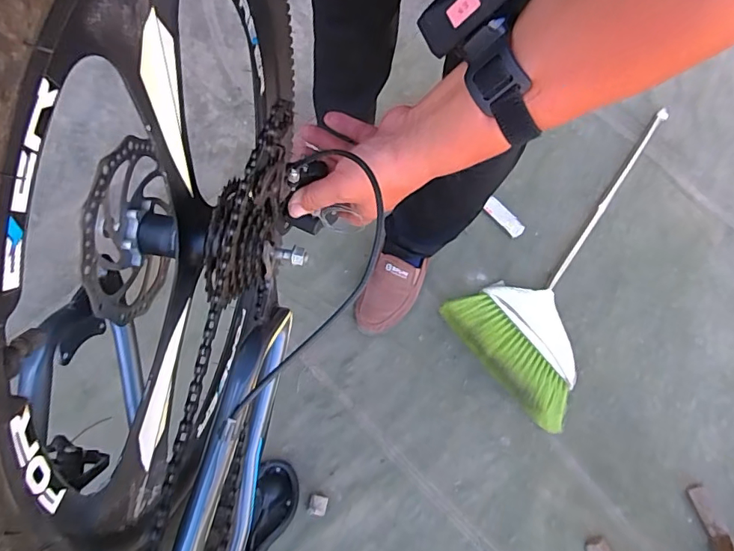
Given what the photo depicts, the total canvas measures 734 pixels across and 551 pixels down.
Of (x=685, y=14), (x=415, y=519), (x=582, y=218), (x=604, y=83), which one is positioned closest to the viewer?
(x=685, y=14)

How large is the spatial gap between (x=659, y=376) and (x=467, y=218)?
1.681 ft

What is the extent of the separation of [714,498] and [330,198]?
90.4 cm

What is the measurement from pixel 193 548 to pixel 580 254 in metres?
0.921

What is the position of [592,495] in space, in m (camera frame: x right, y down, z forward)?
(0.392, 0.383, 0.848)

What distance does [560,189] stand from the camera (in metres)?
1.080

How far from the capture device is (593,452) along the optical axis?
87.4 cm

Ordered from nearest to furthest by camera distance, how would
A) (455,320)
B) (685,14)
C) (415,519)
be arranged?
1. (685,14)
2. (415,519)
3. (455,320)

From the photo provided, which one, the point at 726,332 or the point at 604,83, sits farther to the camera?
the point at 726,332

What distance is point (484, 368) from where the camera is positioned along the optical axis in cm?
90.4

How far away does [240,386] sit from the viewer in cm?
32.9

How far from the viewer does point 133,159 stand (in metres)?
0.381

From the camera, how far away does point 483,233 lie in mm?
1025

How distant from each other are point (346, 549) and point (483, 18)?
0.778m

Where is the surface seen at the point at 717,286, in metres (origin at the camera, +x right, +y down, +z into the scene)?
(0.739, 0.023, 1.025)

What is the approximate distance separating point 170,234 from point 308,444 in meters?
0.553

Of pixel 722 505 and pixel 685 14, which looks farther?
pixel 722 505

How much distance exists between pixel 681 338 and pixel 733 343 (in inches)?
4.52

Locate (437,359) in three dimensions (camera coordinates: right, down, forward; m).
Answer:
(0.131, 0.157, 0.905)

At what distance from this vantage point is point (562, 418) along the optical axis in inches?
34.41

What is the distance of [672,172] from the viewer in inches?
43.32

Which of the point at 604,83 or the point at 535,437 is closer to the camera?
the point at 604,83

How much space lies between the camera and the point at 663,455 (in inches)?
34.66
